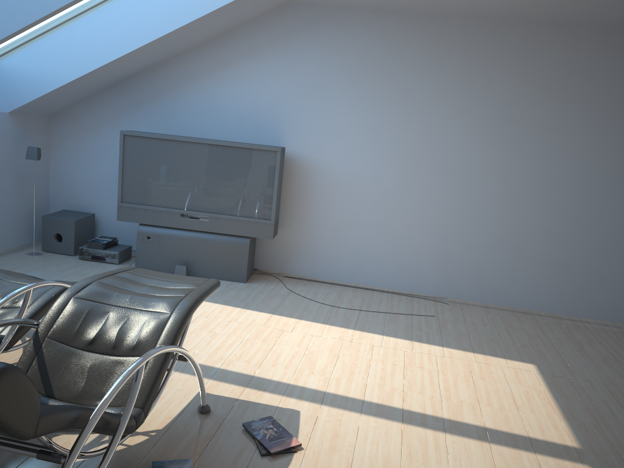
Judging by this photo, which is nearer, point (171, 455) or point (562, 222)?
point (171, 455)

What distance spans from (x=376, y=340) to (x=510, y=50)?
10.3 ft

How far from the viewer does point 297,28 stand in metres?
5.62

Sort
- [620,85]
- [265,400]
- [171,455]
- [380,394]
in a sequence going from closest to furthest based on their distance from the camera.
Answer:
[171,455] < [265,400] < [380,394] < [620,85]

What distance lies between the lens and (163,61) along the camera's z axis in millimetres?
5939

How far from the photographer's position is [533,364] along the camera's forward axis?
171 inches

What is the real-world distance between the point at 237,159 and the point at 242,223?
2.17 ft

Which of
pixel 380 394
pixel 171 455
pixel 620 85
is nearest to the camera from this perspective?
pixel 171 455

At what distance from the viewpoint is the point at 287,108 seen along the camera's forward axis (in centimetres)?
578

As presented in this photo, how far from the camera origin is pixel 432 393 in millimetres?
3656

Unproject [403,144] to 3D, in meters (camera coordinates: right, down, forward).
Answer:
(0.96, -0.94, 5.63)

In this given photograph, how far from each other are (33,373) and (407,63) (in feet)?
14.5

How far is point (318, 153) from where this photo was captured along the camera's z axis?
19.0ft

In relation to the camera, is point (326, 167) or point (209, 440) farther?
point (326, 167)

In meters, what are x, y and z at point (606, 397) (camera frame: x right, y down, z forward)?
(2.12, 1.17, 3.89)

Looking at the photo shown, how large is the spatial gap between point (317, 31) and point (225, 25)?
37.5 inches

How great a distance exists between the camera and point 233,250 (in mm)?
5661

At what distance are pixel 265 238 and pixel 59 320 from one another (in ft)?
10.0

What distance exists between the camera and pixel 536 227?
5533mm

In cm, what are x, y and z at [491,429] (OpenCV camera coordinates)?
(108, 118, 326)

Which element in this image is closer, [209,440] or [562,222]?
[209,440]

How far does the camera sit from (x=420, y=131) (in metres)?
5.58

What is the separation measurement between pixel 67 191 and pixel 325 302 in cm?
342
